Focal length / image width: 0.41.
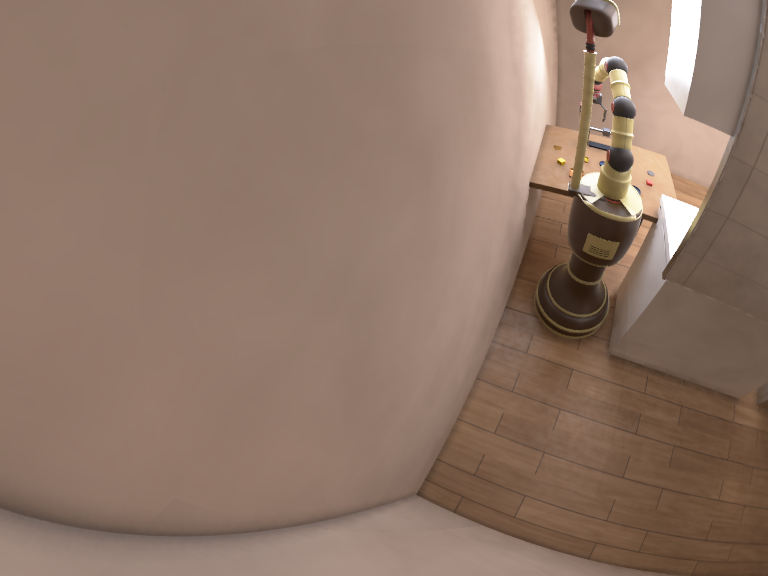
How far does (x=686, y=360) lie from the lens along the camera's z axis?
4.022 ft

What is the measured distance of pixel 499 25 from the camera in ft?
1.892

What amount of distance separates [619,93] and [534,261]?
149.5cm

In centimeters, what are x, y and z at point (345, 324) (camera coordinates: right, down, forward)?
(-4.9, 4.6, 39.2)

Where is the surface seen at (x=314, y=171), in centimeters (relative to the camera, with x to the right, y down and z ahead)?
(-6.4, -10.8, 26.9)

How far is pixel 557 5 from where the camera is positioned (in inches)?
68.18

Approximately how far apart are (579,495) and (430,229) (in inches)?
70.59

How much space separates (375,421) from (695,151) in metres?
4.053

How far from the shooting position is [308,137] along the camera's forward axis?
24.9 cm

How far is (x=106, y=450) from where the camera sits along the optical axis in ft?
0.479

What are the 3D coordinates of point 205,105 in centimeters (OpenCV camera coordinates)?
(-12.0, -12.3, 16.0)

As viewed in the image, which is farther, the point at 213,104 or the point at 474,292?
the point at 474,292

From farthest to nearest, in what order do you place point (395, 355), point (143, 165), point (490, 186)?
point (490, 186), point (395, 355), point (143, 165)

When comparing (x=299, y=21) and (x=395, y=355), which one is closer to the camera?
(x=299, y=21)

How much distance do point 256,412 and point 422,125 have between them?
0.429 m

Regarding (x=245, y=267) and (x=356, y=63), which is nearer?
(x=245, y=267)

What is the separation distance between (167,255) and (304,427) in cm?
29.1

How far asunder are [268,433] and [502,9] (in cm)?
107.5

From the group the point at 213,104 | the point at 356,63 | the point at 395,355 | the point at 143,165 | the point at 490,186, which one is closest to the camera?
the point at 143,165

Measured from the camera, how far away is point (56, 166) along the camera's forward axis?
0.091 meters

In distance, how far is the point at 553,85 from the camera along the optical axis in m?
2.056

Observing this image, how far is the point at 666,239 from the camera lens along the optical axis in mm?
1054

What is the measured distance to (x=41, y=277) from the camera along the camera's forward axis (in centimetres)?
9.8
